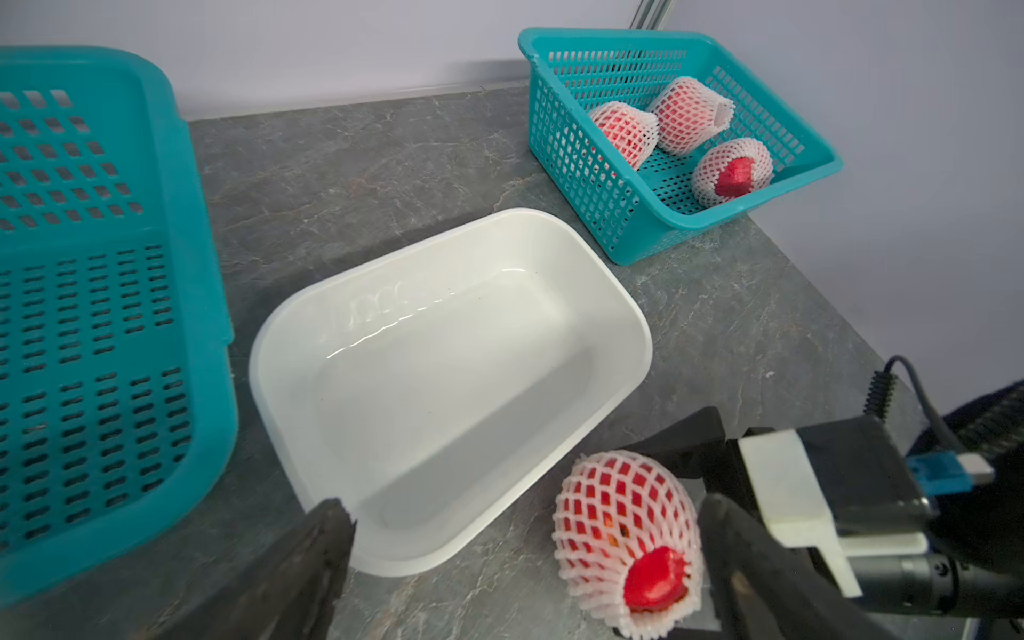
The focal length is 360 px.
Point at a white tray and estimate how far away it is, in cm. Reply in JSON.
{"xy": [435, 369], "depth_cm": 28.1}
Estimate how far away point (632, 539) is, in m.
0.172
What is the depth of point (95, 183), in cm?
23.7
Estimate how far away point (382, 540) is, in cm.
22.1
